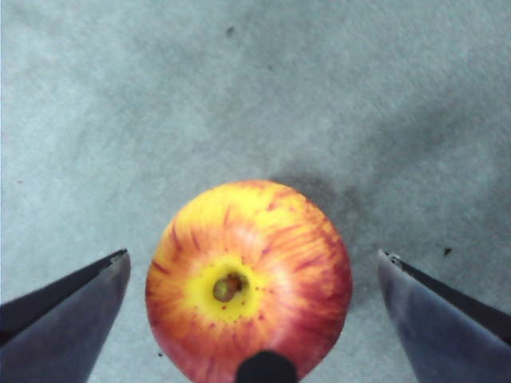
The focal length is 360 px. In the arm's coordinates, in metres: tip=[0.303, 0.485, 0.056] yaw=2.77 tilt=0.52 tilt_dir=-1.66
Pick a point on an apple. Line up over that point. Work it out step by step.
Apple: at (247, 280)
Where the gripper would land: (261, 259)
Gap right in the image ≈ 0.000 m
Gap up in the image ≈ -0.004 m
Image right, in the arm's axes = (cos(yaw), sin(yaw)) = (cos(2.77), sin(2.77)) = (-0.932, 0.363)
Image up, in the arm's axes = (-sin(yaw), cos(yaw)) = (-0.363, -0.932)
Move = gap right × image right + gap up × image up = 0.000 × (-0.932, 0.363) + (-0.004) × (-0.363, -0.932) = (0.001, 0.004) m
New position = tip + move = (0.303, 0.485) + (0.001, 0.004) = (0.304, 0.489) m
Length of the move = √(0.001² + 0.004²) = 0.004 m
Already lined up (within 0.02 m)? 0.004 < 0.02, so yes
